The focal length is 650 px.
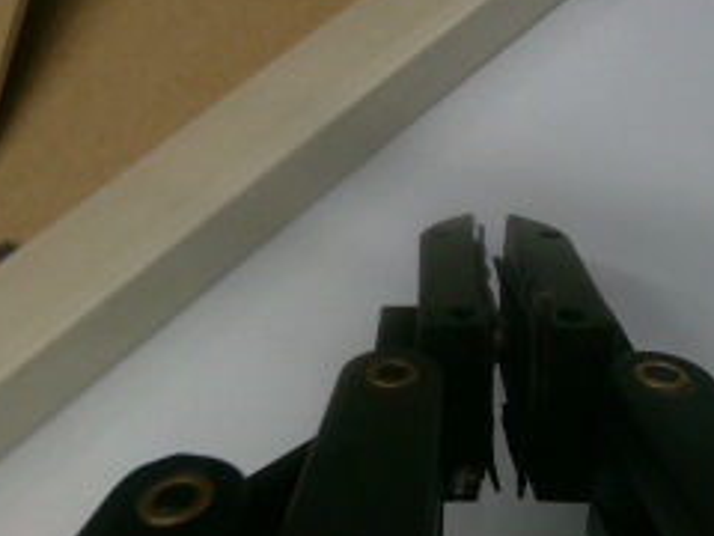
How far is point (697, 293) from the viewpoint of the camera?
118mm

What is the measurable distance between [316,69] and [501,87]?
4.4 cm

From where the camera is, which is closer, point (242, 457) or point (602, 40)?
point (242, 457)

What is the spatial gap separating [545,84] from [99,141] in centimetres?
10.4

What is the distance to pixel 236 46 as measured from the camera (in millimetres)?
159

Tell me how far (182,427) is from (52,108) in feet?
0.279

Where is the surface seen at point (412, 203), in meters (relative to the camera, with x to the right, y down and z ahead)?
(0.012, -0.014, 0.140)

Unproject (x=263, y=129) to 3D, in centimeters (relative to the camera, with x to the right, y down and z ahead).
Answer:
(-1.9, -2.8, 13.3)

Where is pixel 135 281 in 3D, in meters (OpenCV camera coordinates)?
(-0.041, 0.002, 0.125)

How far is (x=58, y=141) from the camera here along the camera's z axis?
156mm

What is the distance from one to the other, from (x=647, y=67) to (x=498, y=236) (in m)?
0.057

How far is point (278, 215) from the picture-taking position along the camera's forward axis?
5.45 inches

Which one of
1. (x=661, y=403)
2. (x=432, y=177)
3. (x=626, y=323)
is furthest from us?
(x=432, y=177)

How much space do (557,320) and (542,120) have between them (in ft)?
0.273

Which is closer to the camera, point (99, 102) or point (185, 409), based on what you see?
point (185, 409)

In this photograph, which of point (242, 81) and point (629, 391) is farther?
point (242, 81)

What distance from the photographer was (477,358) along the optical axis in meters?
0.075

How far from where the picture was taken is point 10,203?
0.474ft

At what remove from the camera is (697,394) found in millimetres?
63

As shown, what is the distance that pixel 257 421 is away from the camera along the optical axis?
126 mm

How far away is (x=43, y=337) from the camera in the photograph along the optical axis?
122 millimetres

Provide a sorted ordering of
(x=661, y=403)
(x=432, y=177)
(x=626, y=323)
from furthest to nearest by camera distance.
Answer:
1. (x=432, y=177)
2. (x=626, y=323)
3. (x=661, y=403)
